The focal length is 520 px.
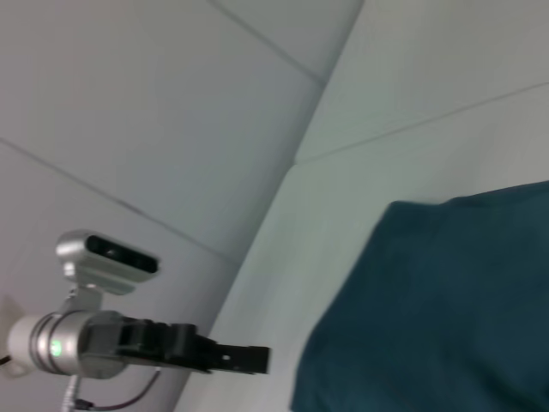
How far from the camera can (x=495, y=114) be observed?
0.504m

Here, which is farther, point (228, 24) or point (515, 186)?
point (228, 24)

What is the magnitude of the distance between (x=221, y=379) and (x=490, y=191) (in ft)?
1.490

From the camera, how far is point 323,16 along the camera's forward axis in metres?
1.045

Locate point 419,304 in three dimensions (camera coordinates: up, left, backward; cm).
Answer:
(-8.3, -12.1, -45.2)

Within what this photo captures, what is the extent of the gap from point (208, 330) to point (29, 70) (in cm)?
51.9

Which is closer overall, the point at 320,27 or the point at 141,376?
the point at 141,376

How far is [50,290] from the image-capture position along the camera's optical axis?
83.7 centimetres

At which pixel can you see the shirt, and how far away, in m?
(446, 310), 0.424 m

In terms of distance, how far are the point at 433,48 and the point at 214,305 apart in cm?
55.5

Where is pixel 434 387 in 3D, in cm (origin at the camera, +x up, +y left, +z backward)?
(-13.4, -11.6, -39.1)

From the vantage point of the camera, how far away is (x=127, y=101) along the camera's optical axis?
89.5cm

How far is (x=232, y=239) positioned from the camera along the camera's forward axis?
0.951 metres

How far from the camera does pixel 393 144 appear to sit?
25.50 inches

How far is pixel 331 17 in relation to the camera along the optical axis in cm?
105.1

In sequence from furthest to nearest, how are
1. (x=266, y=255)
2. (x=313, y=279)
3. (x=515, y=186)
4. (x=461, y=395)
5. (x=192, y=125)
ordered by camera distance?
(x=192, y=125) → (x=266, y=255) → (x=313, y=279) → (x=515, y=186) → (x=461, y=395)

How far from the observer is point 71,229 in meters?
0.854

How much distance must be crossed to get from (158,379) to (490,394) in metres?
0.653
